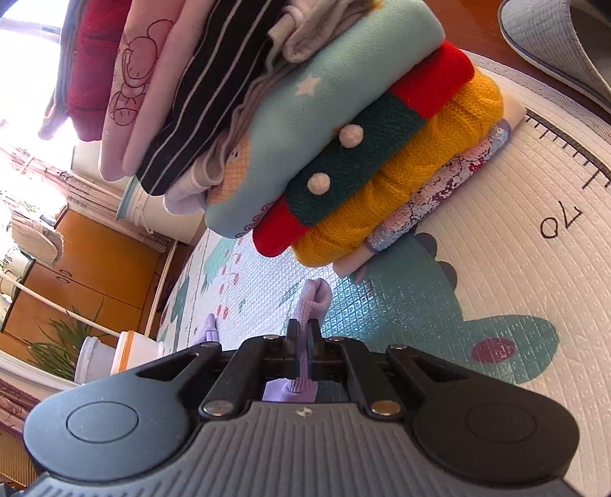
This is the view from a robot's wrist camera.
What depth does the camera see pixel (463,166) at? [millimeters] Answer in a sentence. The distance between the lens and pixel (463,166) is 164 millimetres.
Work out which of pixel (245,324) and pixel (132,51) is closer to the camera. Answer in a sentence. For pixel (245,324) versus pixel (132,51), closer to the camera is pixel (132,51).
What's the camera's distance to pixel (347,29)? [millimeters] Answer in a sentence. From the look of it, pixel (347,29) is 103 millimetres from the camera.
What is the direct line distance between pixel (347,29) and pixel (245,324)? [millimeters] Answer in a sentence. The actual distance between pixel (347,29) and pixel (245,324) is close to 368 millimetres.
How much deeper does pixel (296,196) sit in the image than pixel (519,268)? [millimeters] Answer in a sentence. Compared with pixel (519,268), pixel (296,196) is farther from the lens by 51 millimetres.
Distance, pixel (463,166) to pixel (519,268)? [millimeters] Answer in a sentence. A string stretched from pixel (463,166) to pixel (519,268) would measure 80 millimetres.
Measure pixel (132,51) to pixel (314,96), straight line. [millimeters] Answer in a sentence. distance from pixel (132,51) to pixel (314,96) is roughly 104 millimetres
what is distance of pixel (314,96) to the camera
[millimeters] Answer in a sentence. Pixel (314,96) has a depth from the camera of 123 millimetres.
